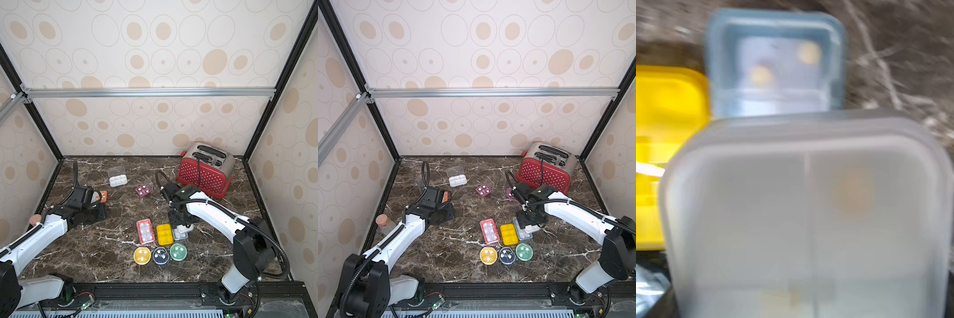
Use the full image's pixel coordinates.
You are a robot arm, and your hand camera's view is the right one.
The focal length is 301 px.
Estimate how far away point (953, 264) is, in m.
0.234
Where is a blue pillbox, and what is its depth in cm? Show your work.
Position in the image: (774, 59)
Opposite edges: (706, 63), (844, 63)
Span in pixels = 844 - 706 = 138 px
Real span ~ 6.9 cm
Depth = focal length * real span / span in pixels = 301 * 6.9 / 138 = 15.1 cm
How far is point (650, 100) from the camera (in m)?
0.148
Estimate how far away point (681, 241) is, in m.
0.068
